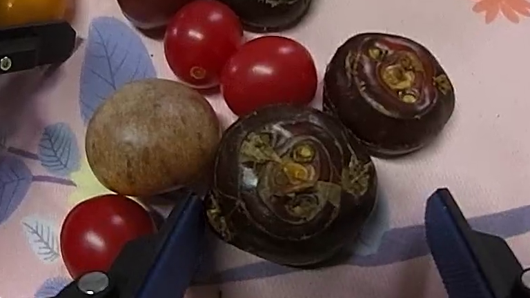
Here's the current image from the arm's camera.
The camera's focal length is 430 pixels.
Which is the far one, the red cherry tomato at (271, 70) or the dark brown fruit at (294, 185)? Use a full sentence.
Between the dark brown fruit at (294, 185) and the red cherry tomato at (271, 70), the one that lies farther from the camera is the red cherry tomato.
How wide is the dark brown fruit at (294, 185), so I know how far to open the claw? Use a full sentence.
A grasp on the dark brown fruit at (294, 185) requires a jaw opening of about 44 mm.
